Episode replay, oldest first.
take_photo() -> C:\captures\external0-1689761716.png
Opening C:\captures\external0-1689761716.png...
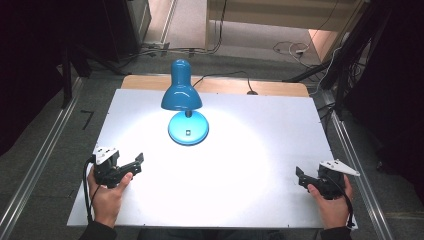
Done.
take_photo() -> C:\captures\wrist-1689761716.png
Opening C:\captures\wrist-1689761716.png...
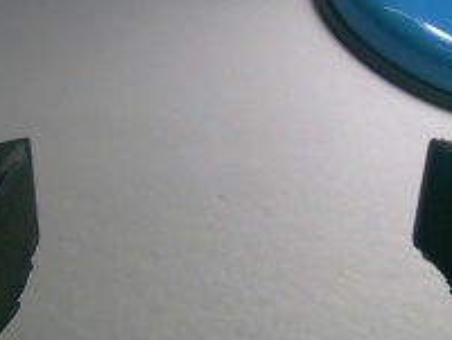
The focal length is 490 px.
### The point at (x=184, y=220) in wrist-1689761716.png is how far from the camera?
15.4 cm

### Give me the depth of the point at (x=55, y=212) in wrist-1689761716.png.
14.4 cm

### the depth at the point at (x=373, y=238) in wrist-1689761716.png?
16.8 cm

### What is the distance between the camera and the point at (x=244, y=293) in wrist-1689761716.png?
14.4 cm

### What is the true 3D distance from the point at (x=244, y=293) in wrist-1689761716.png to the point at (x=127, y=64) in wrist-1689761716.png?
9.9 cm

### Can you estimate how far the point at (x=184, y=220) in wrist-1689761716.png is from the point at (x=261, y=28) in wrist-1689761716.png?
10.9 cm

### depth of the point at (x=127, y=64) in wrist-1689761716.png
18.8 cm

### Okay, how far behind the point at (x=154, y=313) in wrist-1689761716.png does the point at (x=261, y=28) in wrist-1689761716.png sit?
8.8 cm

